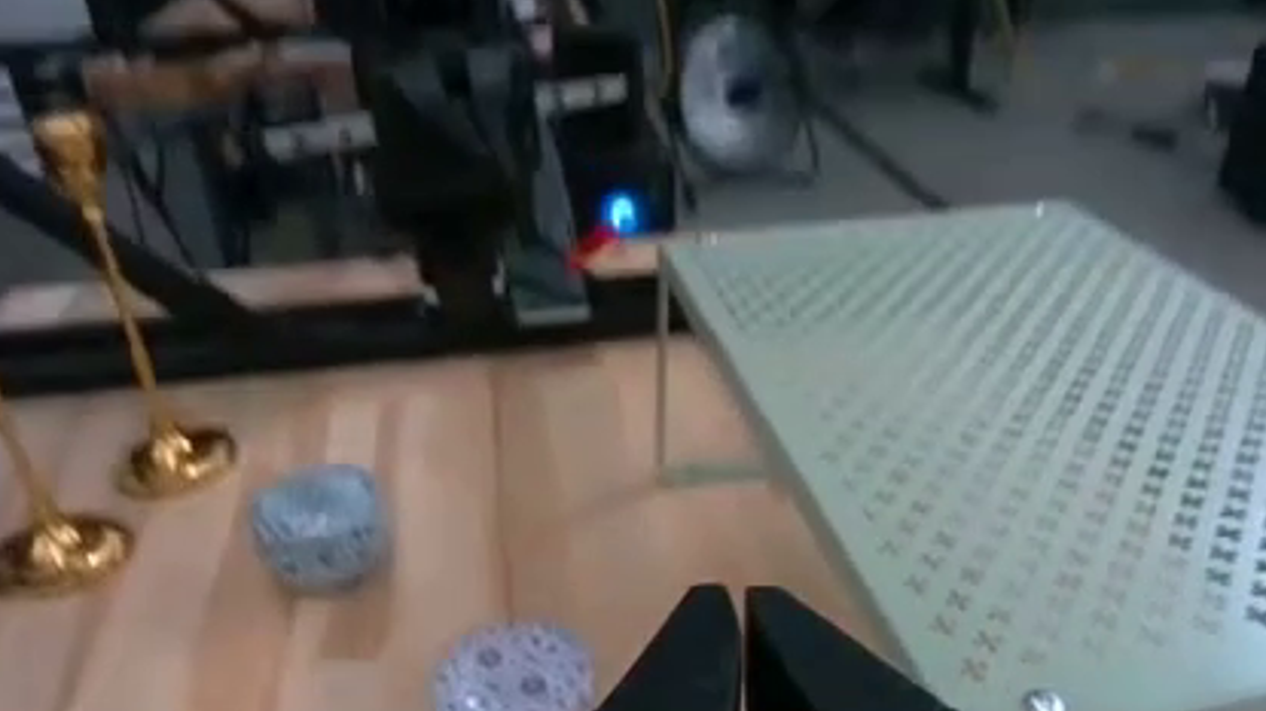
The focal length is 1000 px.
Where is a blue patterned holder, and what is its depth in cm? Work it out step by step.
Location: (318, 520)
Endpoints: (260, 553), (383, 506)
Size in the image = √((383 − 260)² + (553 − 506)²) = 132 px
Physical size ≈ 5.9 cm
Depth = focal length × physical size ÷ size in the image = 1000 × 5.9 ÷ 132 = 44.7 cm
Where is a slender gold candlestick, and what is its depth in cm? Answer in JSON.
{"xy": [68, 550], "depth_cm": 48.9}
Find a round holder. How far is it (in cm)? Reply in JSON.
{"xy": [517, 675], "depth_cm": 37.2}
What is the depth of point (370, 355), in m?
0.67
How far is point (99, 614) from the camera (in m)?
0.46
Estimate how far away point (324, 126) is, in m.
0.45
